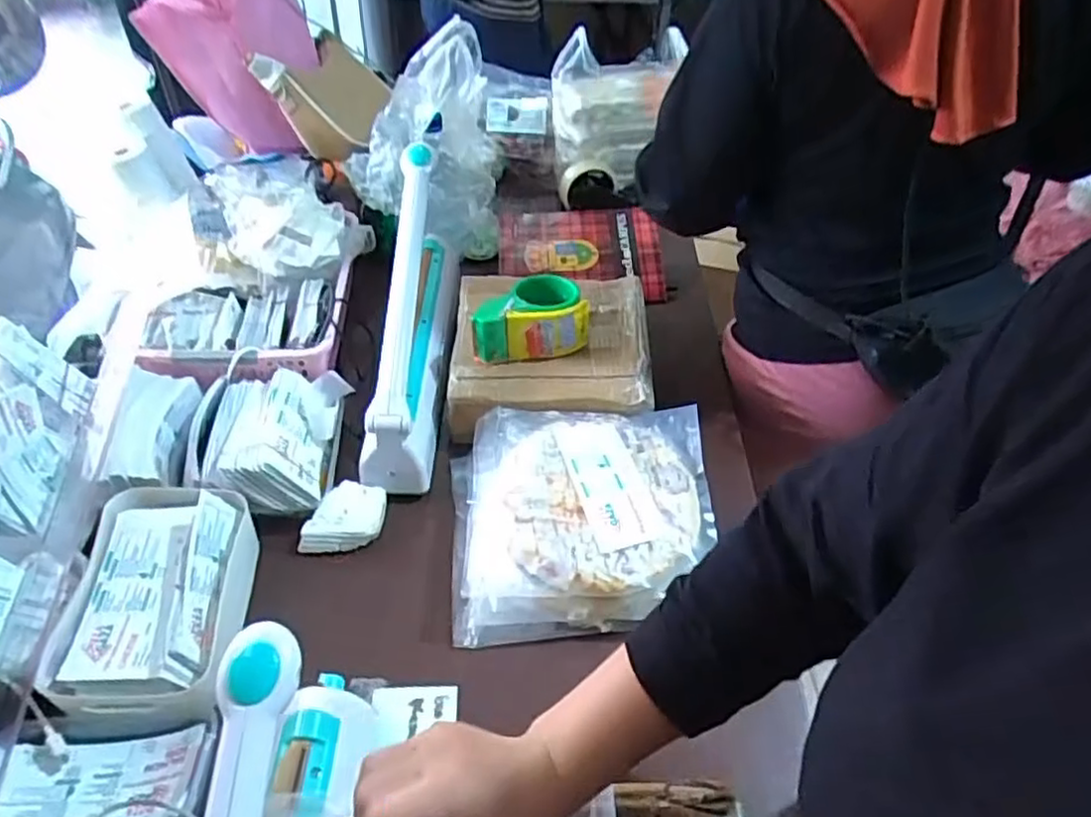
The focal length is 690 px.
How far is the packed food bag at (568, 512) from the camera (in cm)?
70.8
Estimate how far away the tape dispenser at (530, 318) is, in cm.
82.3
